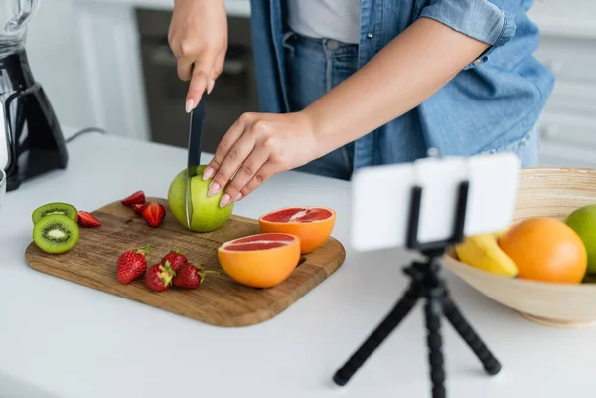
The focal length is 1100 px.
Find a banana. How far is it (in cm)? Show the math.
Pixel: (486, 254)
Edges: (461, 243), (517, 269)
Span in pixels = √((517 − 461)² + (269 − 243)²) = 62 px
Actual span ≈ 6.2 cm
Distance from the camera = focal length × actual span ÷ span in pixels = 1100 × 6.2 ÷ 62 = 110.0 cm
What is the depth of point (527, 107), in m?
1.649
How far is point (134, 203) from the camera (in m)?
1.507
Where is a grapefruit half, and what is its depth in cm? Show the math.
Pixel: (260, 259)
Edges: (220, 263), (299, 254)
Span in pixels = √((299 − 220)² + (263 − 254)²) = 80 px
Actual span ≈ 9.0 cm
Distance from the camera = focal length × actual span ÷ span in pixels = 1100 × 9.0 ÷ 80 = 123.8 cm
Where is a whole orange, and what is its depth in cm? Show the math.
Pixel: (545, 251)
Edges: (504, 234), (586, 267)
Span in pixels = √((586 − 504)² + (267 − 234)²) = 88 px
Actual span ≈ 9.0 cm
Distance from the camera = focal length × actual span ÷ span in pixels = 1100 × 9.0 ÷ 88 = 112.5 cm
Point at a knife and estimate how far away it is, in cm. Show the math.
Pixel: (193, 155)
Edges: (189, 230), (200, 100)
Span in pixels = √((200 − 189)² + (230 − 100)²) = 130 px
Actual span ≈ 16.8 cm
Distance from the camera = focal length × actual span ÷ span in pixels = 1100 × 16.8 ÷ 130 = 142.2 cm
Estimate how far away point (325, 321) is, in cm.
121.2
